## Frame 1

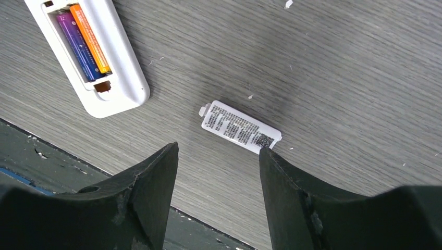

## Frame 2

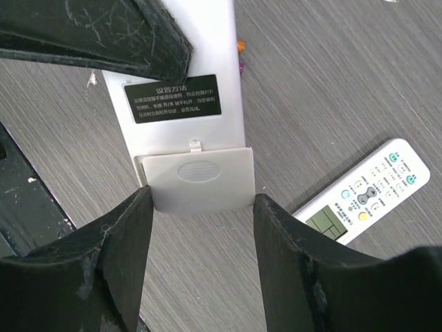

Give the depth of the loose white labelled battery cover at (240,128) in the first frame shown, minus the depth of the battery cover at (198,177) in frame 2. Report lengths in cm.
2.3 centimetres.

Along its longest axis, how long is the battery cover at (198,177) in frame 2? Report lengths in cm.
Roughly 4.9 centimetres.

